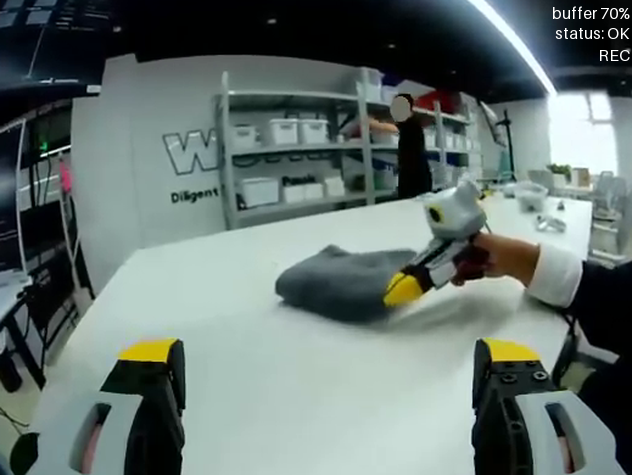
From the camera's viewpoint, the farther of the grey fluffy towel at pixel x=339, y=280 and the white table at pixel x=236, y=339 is the grey fluffy towel.
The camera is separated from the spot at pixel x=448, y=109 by four thousand two hundred forty-six millimetres.
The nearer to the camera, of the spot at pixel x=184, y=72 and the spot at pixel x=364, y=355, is the spot at pixel x=364, y=355.
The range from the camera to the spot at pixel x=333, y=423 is one hundred eighty-four millimetres.
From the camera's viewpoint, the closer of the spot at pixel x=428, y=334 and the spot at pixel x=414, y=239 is the spot at pixel x=428, y=334.
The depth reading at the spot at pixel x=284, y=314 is three hundred eighty-seven millimetres.
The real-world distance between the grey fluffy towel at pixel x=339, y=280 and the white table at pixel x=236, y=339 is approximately one hundred seventy millimetres.
